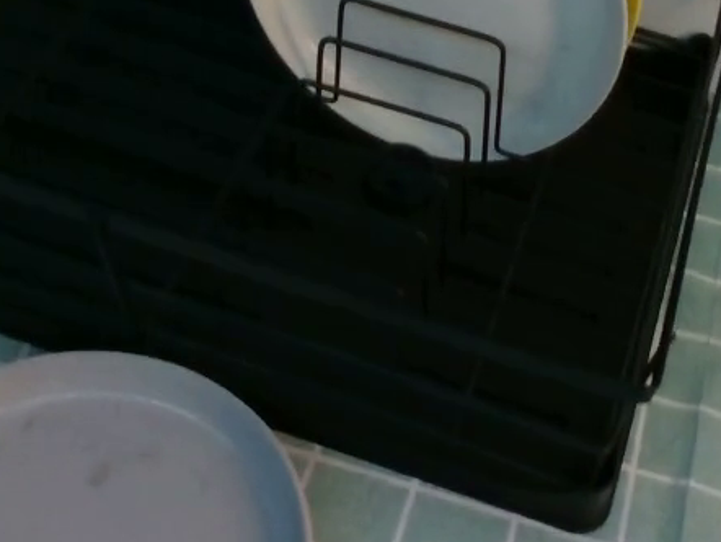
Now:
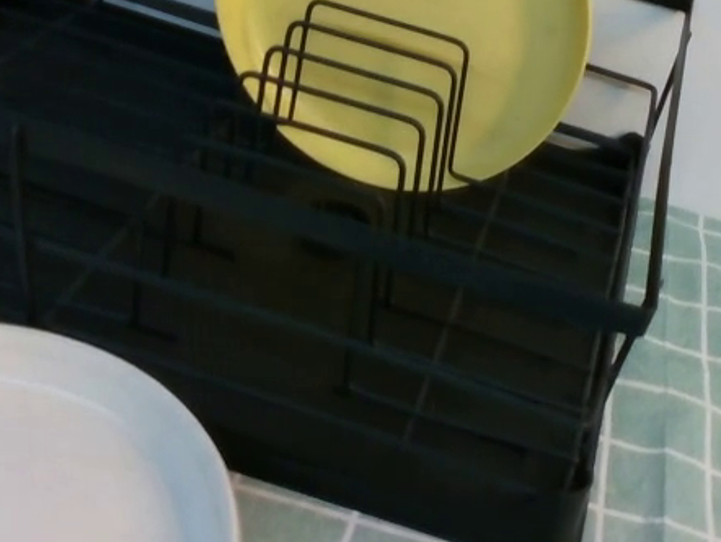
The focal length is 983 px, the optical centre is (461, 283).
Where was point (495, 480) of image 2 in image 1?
[531, 468]
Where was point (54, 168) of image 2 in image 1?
[141, 128]
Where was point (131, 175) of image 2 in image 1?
[195, 260]
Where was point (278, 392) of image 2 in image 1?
[347, 373]
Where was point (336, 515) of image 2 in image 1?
[400, 483]
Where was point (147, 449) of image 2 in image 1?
[237, 450]
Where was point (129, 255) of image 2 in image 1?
[213, 228]
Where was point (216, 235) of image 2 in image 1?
[289, 199]
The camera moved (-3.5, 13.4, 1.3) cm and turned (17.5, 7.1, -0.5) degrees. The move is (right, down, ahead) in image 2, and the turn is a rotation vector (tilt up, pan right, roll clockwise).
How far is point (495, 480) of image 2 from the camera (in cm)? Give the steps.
Same point in image 1: (531, 468)
Lens distortion: small
Corrected for the turn = (531, 468) rotated by (-17.5, -7.1, 0.5) degrees = (406, 809)
Disparity in y = 809 - 480 = 329 px
Pixels from centre = 809 - 283 = 526 px
Depth = (focal length × move down - pixels from centre × move ahead) / disparity = (983 × 13.4 - 526 × 1.3) / 329 = (13172.2 - 683.8) / 329 = 12488.4 / 329 = 38.0 cm
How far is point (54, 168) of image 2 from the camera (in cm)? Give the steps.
Same point in image 1: (141, 128)
Lens distortion: small
Corrected for the turn = (141, 128) rotated by (-17.5, -7.1, 0.5) degrees = (0, 427)
Disparity in y = 427 - 168 = 259 px
Pixels from centre = 427 - 283 = 144 px
Depth = (focal length × move down - pixels from centre × move ahead) / disparity = (983 × 13.4 - 144 × 1.3) / 259 = (13172.2 - 187.2) / 259 = 12985 / 259 = 50.1 cm
